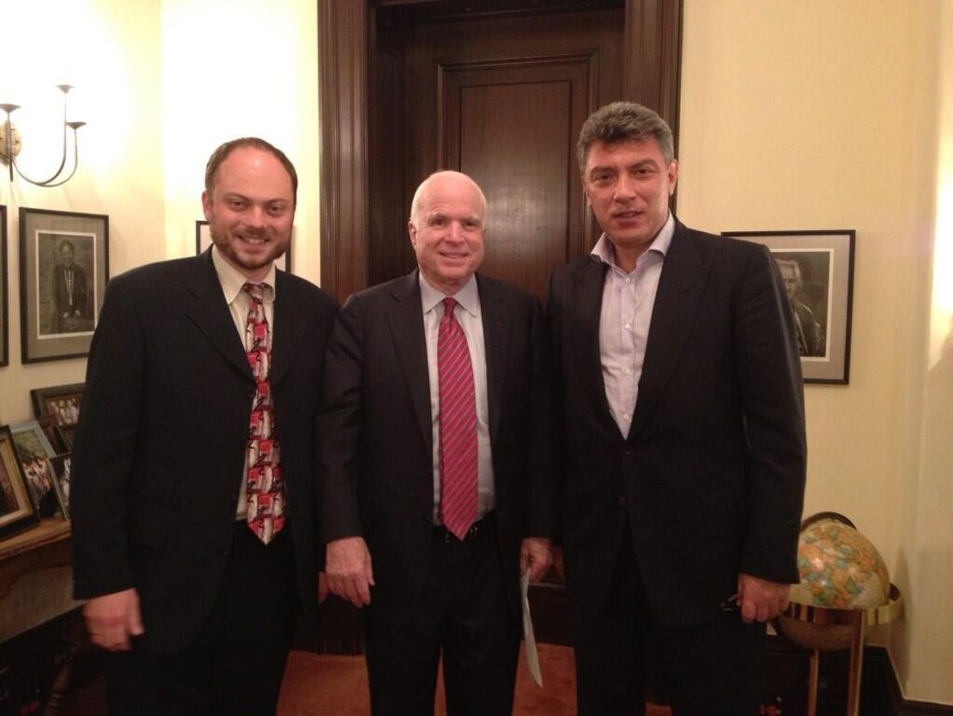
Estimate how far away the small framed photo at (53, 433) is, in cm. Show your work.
Endpoints: (46, 414), (69, 453)
Real size ≈ 14.7 cm
Size in pixels = √((69 − 46)² + (453 − 414)²) = 45 px
Focal length ≈ 810 px
Depth = focal length × real size ÷ size in pixels = 810 × 14.7 ÷ 45 = 264.6 cm
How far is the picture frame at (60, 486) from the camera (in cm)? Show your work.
Endpoints: (64, 454), (64, 519)
Real size ≈ 20.2 cm
Size in pixels = 519 − 454 = 65 px
Depth = focal length × real size ÷ size in pixels = 810 × 20.2 ÷ 65 = 251.7 cm
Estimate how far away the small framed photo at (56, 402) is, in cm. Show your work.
Endpoints: (30, 395), (82, 395)
Real size ≈ 17.7 cm
Size in pixels = 82 − 30 = 52 px
Depth = focal length × real size ÷ size in pixels = 810 × 17.7 ÷ 52 = 275.7 cm
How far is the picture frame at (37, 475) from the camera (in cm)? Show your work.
Endpoints: (25, 420), (57, 513)
Real size ≈ 30.1 cm
Size in pixels = √((57 − 25)² + (513 − 420)²) = 98 px
Depth = focal length × real size ÷ size in pixels = 810 × 30.1 ÷ 98 = 248.8 cm
